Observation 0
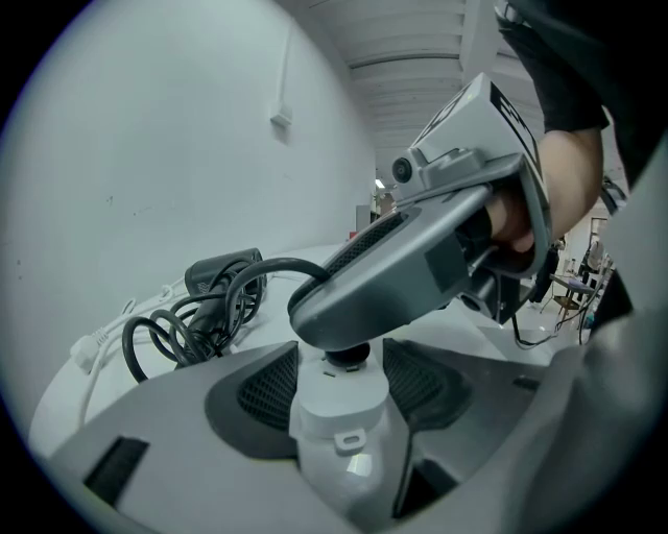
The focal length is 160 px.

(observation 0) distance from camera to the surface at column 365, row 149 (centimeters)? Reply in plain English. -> 158.3 cm, roughly.
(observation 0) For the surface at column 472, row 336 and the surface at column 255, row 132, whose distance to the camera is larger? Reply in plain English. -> My answer is the surface at column 255, row 132.
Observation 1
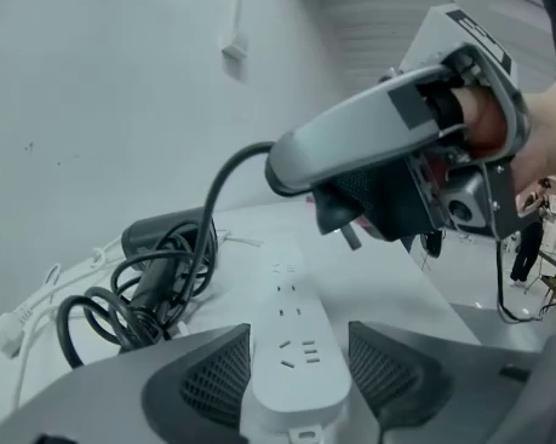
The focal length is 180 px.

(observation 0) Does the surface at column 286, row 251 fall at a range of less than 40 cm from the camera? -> no
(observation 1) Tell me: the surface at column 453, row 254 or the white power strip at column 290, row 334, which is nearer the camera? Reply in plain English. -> It looks like the white power strip at column 290, row 334 is nearer.
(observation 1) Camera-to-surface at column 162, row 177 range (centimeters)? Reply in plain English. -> I'd say 41.8 cm.
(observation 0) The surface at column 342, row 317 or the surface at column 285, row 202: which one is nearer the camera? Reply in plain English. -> Looks like the surface at column 342, row 317.
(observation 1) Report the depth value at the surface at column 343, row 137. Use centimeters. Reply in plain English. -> 6.9 cm, roughly.
